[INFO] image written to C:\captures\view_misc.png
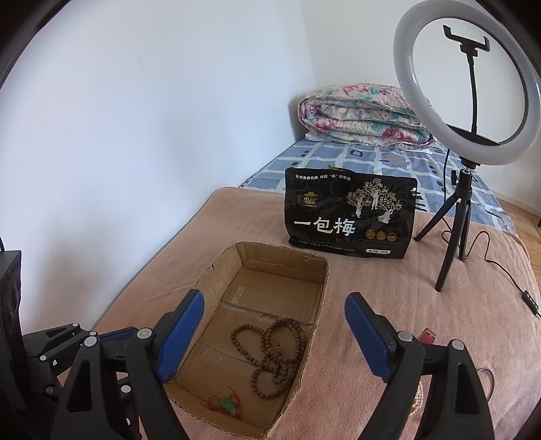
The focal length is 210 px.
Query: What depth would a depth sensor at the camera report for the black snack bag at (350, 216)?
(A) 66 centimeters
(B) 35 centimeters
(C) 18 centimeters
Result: (B)
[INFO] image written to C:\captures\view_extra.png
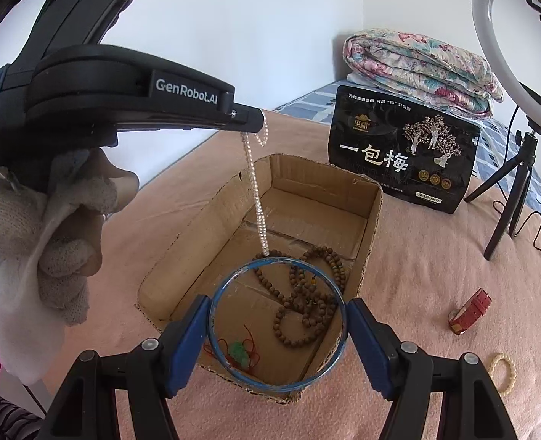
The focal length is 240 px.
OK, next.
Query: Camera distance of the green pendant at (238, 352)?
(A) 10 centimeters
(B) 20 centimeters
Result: (B)
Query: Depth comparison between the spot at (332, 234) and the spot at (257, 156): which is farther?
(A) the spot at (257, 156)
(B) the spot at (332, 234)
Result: (A)
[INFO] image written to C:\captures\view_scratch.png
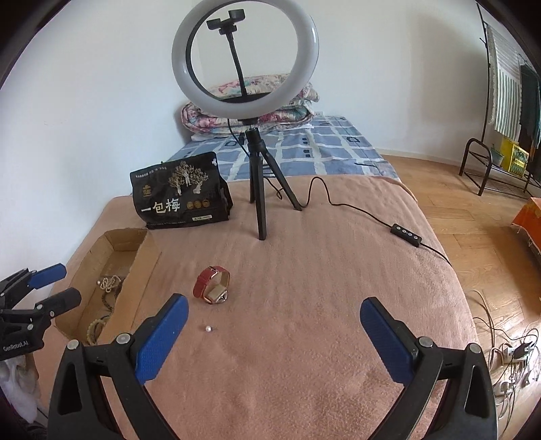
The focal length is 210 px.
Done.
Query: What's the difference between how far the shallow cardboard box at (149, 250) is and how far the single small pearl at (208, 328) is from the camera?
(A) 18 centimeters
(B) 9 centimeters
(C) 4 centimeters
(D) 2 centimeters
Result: (B)
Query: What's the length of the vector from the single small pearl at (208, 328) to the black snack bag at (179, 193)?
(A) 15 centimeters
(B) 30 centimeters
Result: (B)
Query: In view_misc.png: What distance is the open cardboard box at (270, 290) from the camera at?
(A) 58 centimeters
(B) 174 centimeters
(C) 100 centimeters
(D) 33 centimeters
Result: (D)
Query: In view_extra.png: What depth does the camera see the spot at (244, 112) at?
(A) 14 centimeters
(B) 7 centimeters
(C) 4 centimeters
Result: (A)
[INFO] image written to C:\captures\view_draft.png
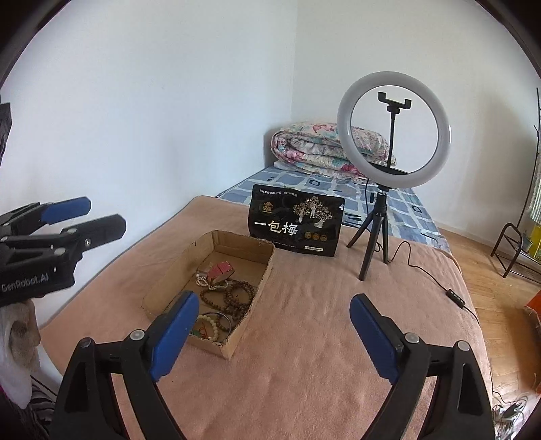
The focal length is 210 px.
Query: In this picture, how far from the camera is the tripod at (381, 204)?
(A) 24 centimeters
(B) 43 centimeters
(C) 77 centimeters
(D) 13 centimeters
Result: (B)
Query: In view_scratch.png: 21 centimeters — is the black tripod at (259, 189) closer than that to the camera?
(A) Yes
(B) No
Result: (B)
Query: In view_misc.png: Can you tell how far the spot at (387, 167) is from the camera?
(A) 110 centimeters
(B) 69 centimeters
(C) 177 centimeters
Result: (B)
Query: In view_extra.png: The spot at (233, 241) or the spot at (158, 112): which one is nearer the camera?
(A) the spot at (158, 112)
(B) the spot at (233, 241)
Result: (A)
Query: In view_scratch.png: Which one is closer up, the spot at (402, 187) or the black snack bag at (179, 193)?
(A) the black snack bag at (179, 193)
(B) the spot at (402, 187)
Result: (A)
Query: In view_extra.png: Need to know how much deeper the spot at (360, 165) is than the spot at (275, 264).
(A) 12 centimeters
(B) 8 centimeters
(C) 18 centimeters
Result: (B)
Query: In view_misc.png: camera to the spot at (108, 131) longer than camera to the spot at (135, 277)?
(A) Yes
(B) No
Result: (B)
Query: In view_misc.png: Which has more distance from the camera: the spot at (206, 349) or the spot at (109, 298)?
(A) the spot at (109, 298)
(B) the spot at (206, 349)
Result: (A)
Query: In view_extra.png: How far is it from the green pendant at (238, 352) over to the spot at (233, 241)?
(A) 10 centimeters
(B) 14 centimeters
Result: (B)
